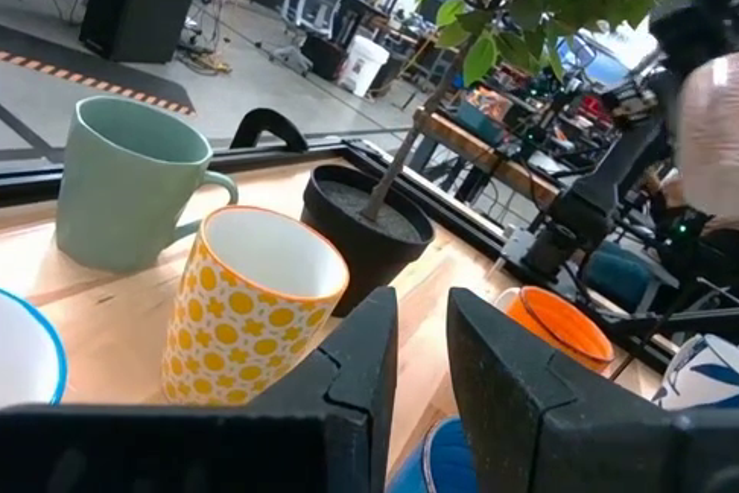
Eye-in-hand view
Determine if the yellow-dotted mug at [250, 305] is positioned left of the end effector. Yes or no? yes
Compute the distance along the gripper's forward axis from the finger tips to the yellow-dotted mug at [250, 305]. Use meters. I'd say 0.113 meters.
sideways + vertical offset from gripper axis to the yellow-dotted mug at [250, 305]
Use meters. You'd move 0.074 meters to the left and 0.062 meters down.
